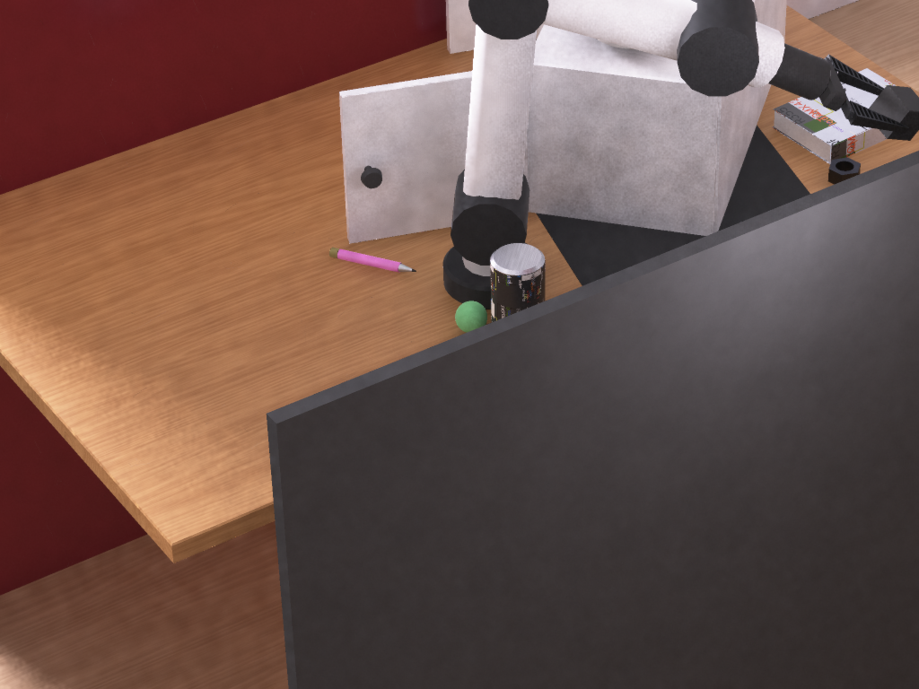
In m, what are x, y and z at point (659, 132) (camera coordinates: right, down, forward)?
(0.252, -0.268, 3.639)

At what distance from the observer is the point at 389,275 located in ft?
12.01

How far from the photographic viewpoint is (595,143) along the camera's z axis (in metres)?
3.67

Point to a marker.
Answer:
(369,260)

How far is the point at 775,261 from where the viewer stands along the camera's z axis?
311.0 centimetres

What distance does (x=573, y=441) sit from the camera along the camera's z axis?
307.5 centimetres

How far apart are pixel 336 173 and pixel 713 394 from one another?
866 mm

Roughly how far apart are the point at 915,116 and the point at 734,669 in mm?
695

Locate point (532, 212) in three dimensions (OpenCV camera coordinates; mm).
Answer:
(95, -173, 3765)

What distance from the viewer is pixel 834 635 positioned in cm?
352.3

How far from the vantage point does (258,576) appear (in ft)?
13.81

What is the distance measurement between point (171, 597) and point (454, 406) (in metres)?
1.33

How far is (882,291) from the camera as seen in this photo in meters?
3.24

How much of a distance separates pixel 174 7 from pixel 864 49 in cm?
190.4

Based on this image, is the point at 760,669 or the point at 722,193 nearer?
the point at 760,669

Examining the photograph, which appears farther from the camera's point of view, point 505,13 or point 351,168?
point 351,168

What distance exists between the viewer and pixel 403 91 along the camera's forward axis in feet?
11.81

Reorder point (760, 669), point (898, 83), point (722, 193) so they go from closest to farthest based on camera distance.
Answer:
point (760, 669) < point (722, 193) < point (898, 83)

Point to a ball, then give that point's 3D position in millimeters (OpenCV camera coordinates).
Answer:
(470, 316), at (14, -35, 3530)
